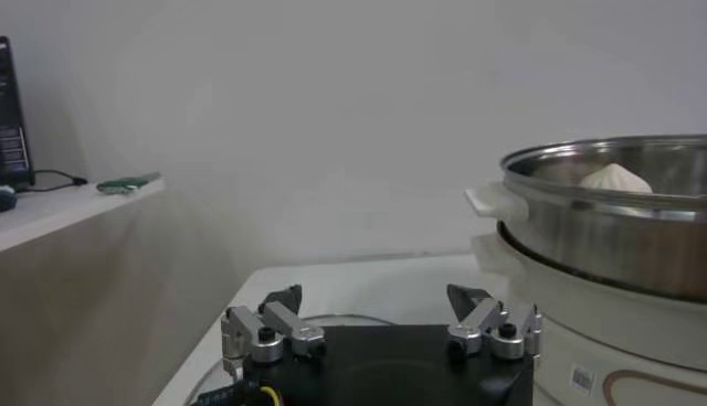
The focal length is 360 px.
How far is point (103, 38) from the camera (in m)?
0.643
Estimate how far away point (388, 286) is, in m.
0.604
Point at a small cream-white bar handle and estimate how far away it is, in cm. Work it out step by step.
Location: (497, 203)
Edges: (468, 201), (526, 201)
Size in pixels = 526 − 468 = 58 px
Real size ≈ 5.2 cm
Depth = focal length × real size / size in pixels = 360 × 5.2 / 58 = 32.3 cm
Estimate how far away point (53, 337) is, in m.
0.823
